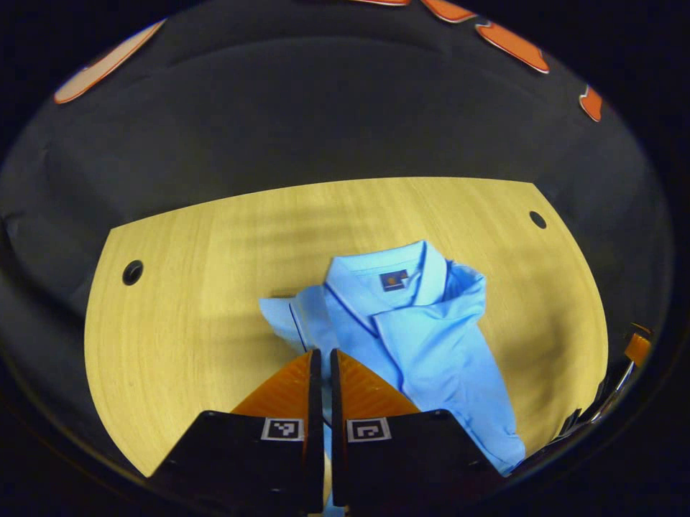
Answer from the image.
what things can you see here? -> there's a folded blue shirt on a light wood table, with the gripper's orange and black fingers in front and a dark backdrop behind.
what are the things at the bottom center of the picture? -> those are the gripper's fingers, black and orange with small white-bordered square markers on them.
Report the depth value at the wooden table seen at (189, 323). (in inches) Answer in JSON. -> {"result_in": 10.1}
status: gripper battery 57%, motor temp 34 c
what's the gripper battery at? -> it's at 57%
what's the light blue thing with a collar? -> it's a polo-style shirt, partly folded up.
